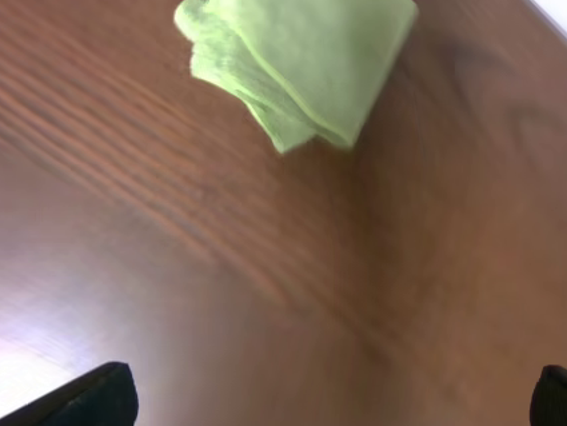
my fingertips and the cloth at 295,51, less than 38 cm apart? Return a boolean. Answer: true
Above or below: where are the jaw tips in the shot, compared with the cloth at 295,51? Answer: below
